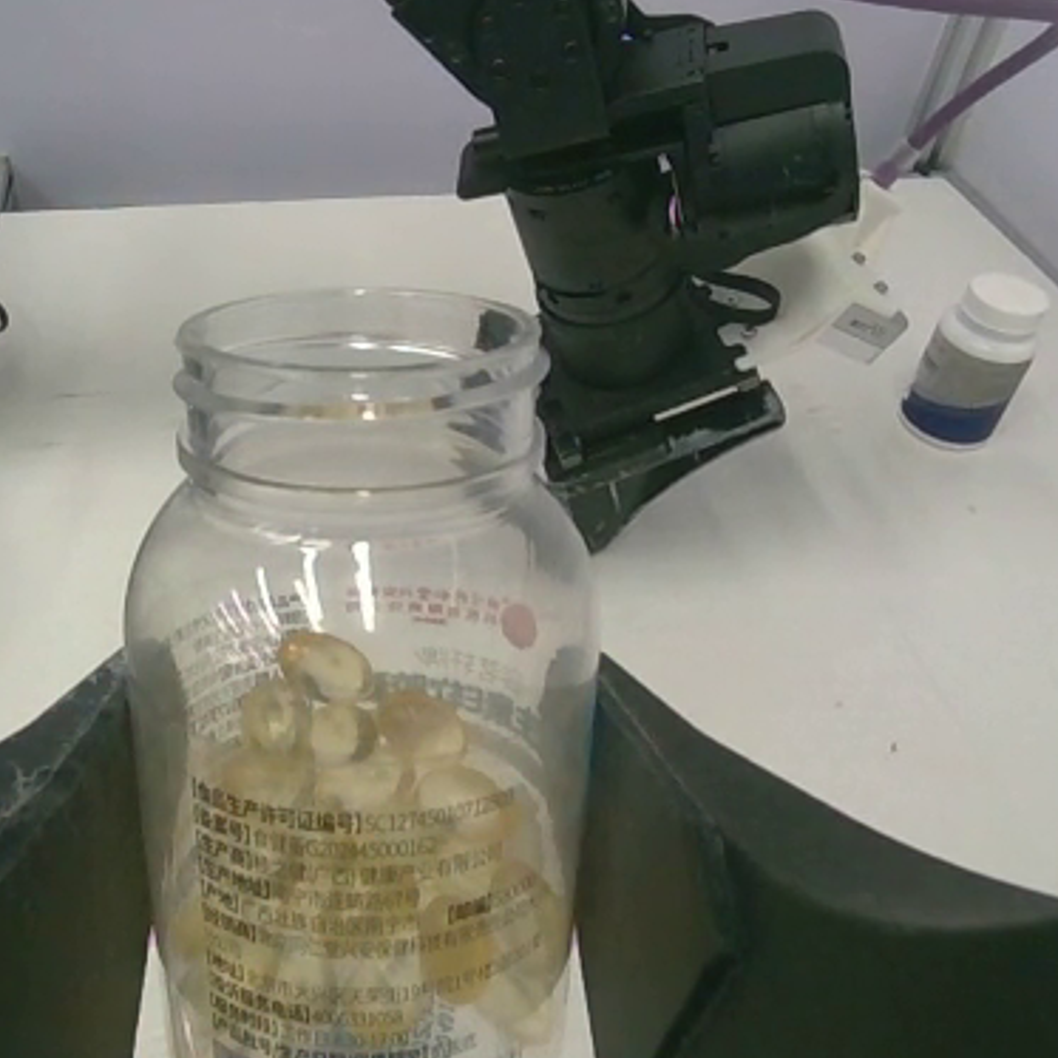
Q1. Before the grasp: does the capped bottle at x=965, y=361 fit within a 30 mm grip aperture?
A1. No.

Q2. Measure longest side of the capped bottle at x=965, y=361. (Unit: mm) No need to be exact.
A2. 95 mm.

